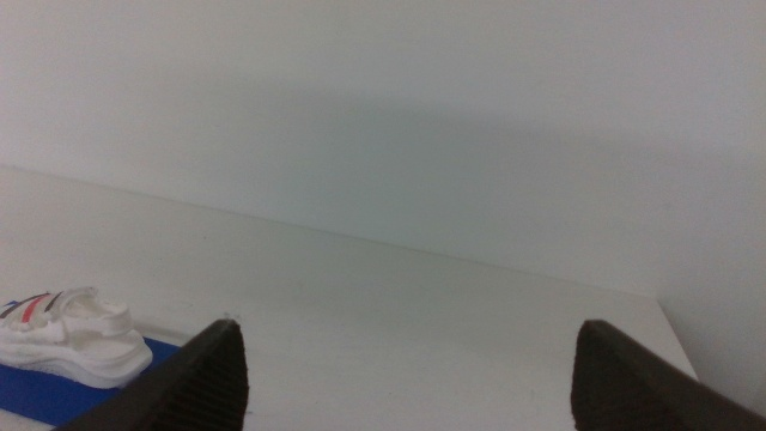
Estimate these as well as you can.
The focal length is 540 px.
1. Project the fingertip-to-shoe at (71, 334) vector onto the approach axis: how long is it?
227 millimeters.
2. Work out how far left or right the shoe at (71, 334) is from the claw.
226 millimeters left.
